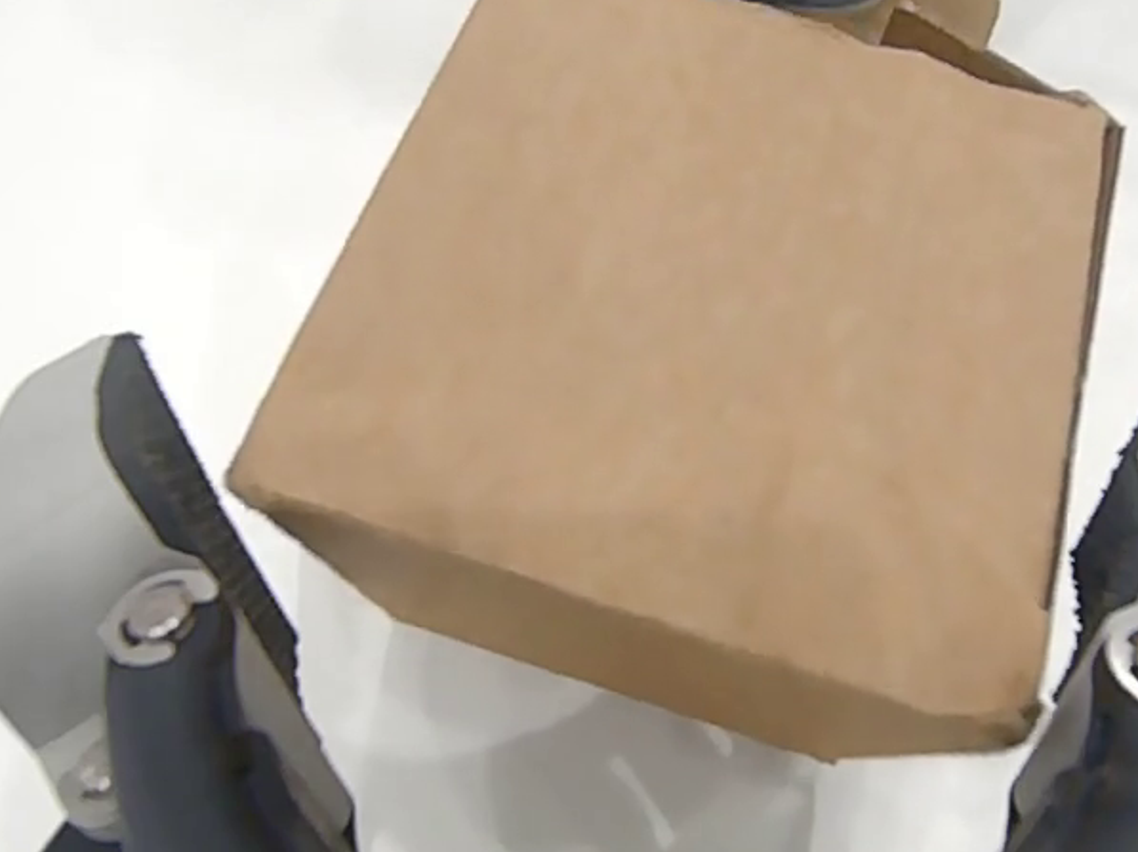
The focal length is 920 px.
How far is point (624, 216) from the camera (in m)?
0.100
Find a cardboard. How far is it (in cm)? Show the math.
Location: (685, 370)
Edges: (377, 187), (1073, 420)
Span in pixels = √((1073 - 377)² + (420 - 187)²) = 734 px
Physical span ≈ 8.0 cm
Distance from the camera = focal length · physical span / span in pixels = 920 · 8.0 / 734 = 10.0 cm
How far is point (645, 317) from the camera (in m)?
0.095
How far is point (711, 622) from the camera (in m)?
0.082
